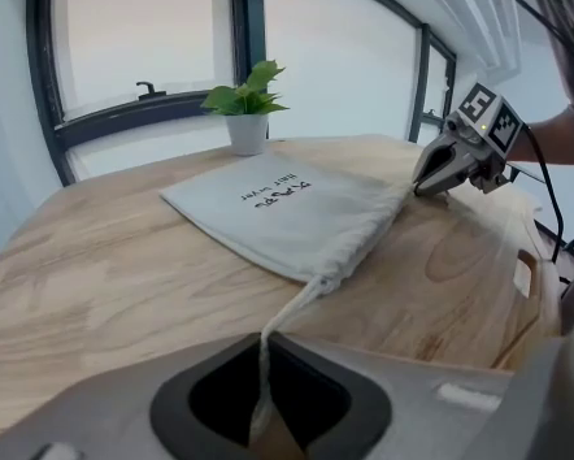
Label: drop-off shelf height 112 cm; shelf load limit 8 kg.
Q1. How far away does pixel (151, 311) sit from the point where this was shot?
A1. 0.108 m

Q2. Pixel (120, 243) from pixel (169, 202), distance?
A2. 0.093 m

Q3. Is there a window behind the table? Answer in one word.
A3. Yes

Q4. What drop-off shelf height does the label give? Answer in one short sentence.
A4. The drop-off shelf height is 112 cm.

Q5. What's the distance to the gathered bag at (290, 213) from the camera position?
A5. 0.216 m

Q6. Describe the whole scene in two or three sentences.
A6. A pale drawstring bag with dark lettering lies on a light wood-grain table, with its cord stretched toward the camera. A green plant in a light pot stands behind it, in front of dark-framed windows. On the right, a second gripper carrying black-and-white square markers is at the far end of the bag's gathered edge, with a person's arm behind it.

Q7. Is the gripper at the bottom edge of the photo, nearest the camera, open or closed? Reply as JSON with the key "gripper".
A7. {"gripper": "closed"}

